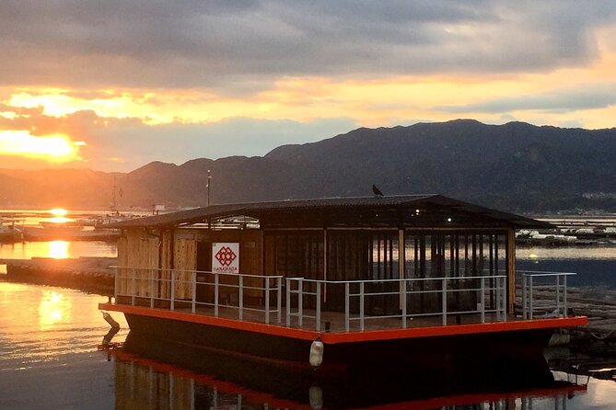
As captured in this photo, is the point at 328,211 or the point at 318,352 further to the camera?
the point at 328,211

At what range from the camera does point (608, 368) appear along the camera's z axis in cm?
2630

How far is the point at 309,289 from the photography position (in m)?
27.6

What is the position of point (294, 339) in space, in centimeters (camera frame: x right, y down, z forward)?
(-37, 364, 2292)

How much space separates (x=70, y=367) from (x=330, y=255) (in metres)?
8.59

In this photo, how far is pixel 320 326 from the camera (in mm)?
22625

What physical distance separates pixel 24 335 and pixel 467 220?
18.0 metres

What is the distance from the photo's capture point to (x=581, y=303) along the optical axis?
122 ft

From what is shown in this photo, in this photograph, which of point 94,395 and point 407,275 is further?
point 407,275

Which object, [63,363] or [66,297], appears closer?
[63,363]

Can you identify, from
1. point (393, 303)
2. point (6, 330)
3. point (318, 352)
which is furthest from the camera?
point (6, 330)

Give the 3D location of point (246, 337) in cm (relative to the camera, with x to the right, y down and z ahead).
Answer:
(-181, 390, 2489)

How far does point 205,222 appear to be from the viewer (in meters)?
28.6

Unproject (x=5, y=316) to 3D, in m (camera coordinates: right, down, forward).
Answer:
(-14.16, 5.23, 39.72)

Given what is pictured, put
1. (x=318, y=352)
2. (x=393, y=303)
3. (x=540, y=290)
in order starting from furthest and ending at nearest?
(x=540, y=290)
(x=393, y=303)
(x=318, y=352)

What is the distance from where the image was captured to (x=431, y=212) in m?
24.8

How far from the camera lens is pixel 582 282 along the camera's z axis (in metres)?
66.6

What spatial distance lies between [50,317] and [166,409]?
69.2 ft

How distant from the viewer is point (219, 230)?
29.2 meters

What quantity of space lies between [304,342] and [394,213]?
4830mm

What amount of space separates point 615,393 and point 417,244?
6735 mm

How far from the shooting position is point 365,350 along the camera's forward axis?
72.4 feet

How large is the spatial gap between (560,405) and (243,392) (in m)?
7.96
